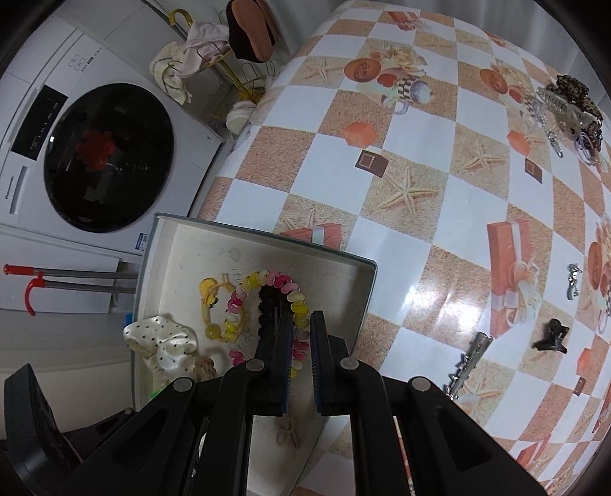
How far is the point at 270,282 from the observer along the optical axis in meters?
0.134

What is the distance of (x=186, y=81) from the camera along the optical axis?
1.711ft

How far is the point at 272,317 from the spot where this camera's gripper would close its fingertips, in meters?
0.054

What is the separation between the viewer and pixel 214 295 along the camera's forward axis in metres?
0.200

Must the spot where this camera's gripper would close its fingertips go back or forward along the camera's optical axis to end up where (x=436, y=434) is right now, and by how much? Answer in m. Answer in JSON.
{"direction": "back", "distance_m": 0.089}

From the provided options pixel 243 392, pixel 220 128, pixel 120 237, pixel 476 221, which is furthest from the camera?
pixel 220 128

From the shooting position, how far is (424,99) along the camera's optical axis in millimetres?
172

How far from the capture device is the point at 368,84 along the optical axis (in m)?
0.190

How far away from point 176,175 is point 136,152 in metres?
0.220

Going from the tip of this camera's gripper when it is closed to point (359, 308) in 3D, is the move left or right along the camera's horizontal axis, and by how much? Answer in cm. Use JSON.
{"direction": "right", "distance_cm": 4.3}

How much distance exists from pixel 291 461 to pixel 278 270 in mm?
186

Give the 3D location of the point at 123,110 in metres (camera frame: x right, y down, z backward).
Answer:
(-0.538, -0.458, -0.454)

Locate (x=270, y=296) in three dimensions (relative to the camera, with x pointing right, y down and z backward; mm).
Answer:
(-22, 28, -180)

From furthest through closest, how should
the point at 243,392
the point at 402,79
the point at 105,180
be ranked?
the point at 105,180 → the point at 402,79 → the point at 243,392

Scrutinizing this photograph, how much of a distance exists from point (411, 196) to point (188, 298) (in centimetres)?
22.4

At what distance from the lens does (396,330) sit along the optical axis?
0.160 metres

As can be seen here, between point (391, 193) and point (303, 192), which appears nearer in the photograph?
point (391, 193)

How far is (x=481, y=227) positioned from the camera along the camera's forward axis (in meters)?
0.147

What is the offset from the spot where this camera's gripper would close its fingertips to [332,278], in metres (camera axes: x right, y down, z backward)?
(0.024, -0.023, -0.047)

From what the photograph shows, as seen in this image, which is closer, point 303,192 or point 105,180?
point 303,192

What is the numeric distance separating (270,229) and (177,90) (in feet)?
2.355

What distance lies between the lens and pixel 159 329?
18.9 cm

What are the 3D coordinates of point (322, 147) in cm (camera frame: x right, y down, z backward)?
(2.1, -10.2, -19.5)

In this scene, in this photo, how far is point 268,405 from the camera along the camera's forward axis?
0.062 metres

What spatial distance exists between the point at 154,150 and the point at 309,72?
0.687 meters

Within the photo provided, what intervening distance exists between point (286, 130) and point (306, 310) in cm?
17.8
